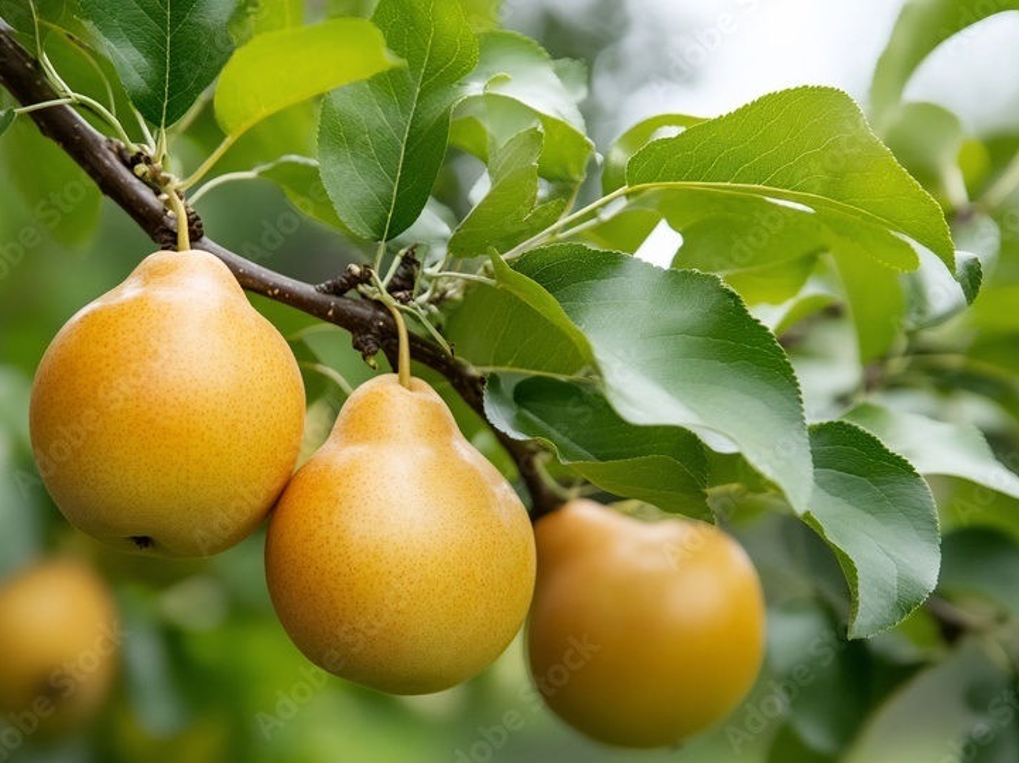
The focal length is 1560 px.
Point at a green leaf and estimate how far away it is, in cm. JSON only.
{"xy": [799, 173], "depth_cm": 41.3}
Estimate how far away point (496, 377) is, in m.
0.45
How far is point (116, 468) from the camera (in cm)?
38.9
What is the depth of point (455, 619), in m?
0.40
